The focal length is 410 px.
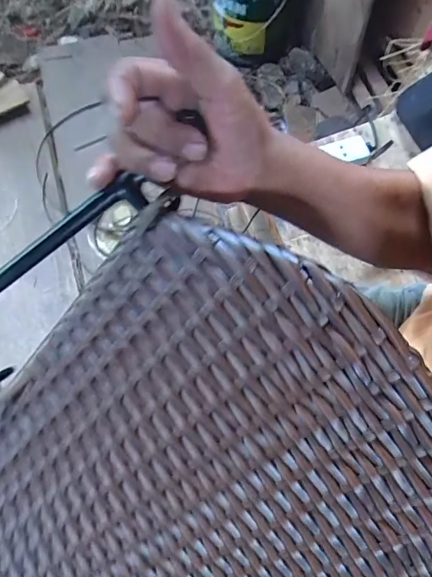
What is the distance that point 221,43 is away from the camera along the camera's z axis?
1.433 m

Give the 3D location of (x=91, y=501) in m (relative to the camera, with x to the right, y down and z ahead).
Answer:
(-0.085, 0.149, 0.291)

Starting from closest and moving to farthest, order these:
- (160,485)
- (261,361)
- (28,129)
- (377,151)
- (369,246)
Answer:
(261,361)
(160,485)
(369,246)
(377,151)
(28,129)

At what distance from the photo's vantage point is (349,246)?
1.201 feet

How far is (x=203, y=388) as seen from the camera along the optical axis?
26.5cm

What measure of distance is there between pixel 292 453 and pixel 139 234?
0.172 metres

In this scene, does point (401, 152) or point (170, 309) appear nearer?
point (170, 309)

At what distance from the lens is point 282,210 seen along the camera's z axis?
313mm

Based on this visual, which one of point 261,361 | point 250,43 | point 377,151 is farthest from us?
point 250,43

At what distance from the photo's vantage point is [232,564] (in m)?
0.280

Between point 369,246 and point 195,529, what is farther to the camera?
point 369,246

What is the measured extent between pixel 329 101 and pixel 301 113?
0.304ft

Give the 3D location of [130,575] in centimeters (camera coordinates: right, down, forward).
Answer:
(-5.9, 20.3, 29.4)

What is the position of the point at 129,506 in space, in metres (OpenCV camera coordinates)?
(-0.058, 0.151, 0.287)

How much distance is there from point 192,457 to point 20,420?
0.126m

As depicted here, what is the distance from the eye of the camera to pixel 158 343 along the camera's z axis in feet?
0.884

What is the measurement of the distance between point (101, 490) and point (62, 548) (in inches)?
2.14

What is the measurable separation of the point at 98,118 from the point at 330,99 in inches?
27.30

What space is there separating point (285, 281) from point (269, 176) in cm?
8.0

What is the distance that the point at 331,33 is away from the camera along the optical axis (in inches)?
49.67

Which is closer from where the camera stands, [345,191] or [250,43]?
[345,191]

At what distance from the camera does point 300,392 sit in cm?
25.0

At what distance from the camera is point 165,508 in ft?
0.928
